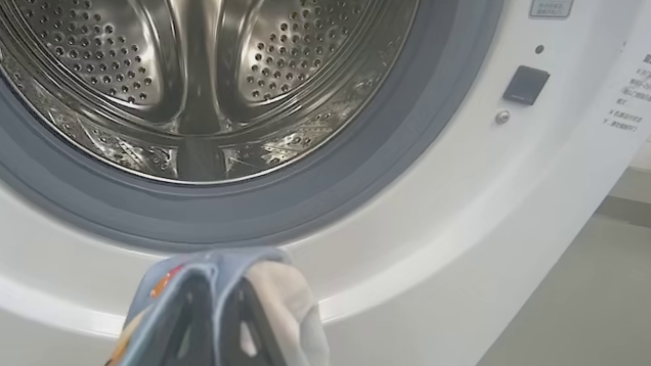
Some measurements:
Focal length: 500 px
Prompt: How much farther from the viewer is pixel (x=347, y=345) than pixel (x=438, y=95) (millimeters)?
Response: around 95 mm

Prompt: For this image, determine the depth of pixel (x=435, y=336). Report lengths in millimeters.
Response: around 436 mm

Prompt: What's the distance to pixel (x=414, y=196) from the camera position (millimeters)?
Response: around 362 mm

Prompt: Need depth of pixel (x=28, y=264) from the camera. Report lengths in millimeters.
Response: around 313 mm

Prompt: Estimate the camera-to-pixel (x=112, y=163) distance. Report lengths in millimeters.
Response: around 322 mm

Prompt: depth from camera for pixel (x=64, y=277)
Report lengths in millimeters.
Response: around 327 mm

